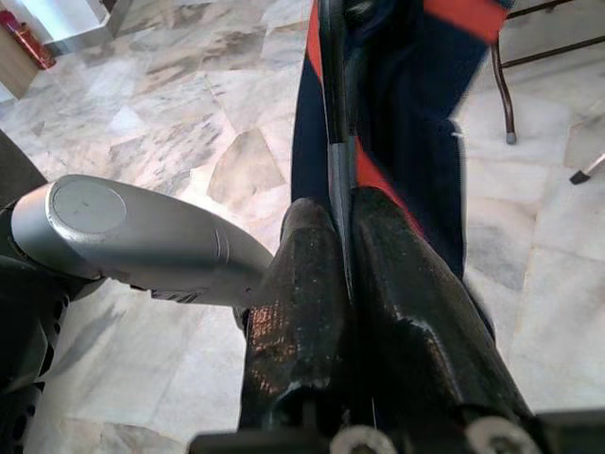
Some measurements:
Work out how far pixel (63, 249) is from the camera's viewpoint. Round it.
0.25 m.
How far from the camera would you say pixel (537, 186) is? Round it.
1.03 m.
Report the depth value at pixel (505, 333). Round it.
0.84 m.
Estimate the camera's range to pixel (233, 353). Round it.
0.94 m.
Check which of pixel (58, 182) and pixel (84, 404) is farther from the camera.
Pixel (84, 404).
Report the depth value at pixel (174, 355). Round it.
1.00 m.
Say how far pixel (58, 182) is from pixel (63, 249). Round it.
0.05 m.
